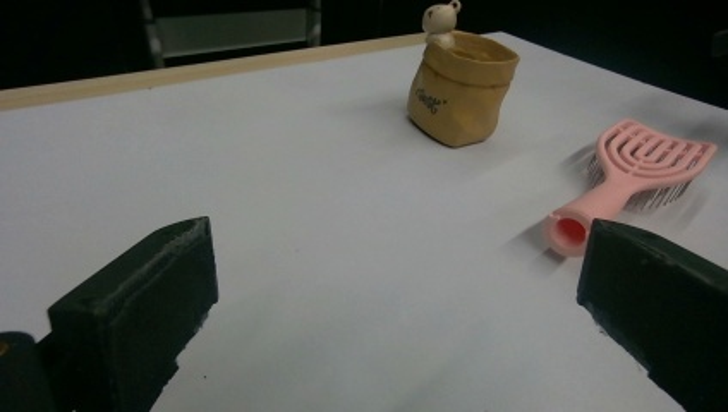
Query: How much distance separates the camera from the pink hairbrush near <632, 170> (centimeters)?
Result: ~28.3 cm
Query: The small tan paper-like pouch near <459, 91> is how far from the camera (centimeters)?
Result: ~29.8 cm
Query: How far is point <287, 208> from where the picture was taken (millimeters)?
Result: ~247 mm
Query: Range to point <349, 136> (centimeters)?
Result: ~32.6 cm
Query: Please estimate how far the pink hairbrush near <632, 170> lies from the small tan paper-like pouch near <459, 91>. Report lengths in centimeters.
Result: ~14.5 cm
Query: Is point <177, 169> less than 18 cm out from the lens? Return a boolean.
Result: False
